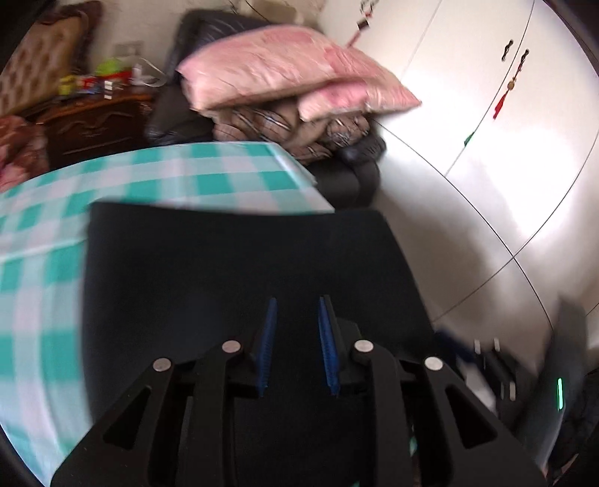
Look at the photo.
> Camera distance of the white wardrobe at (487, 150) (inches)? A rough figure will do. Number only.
22
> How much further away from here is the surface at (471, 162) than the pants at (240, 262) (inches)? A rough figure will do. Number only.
18
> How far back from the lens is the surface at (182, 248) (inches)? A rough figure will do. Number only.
6
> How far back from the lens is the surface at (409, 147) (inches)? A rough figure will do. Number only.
32
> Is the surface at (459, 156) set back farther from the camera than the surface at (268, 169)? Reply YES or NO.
YES.
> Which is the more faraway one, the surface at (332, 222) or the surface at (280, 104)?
surface at (280, 104)
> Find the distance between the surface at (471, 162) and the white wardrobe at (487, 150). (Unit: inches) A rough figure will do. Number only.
3
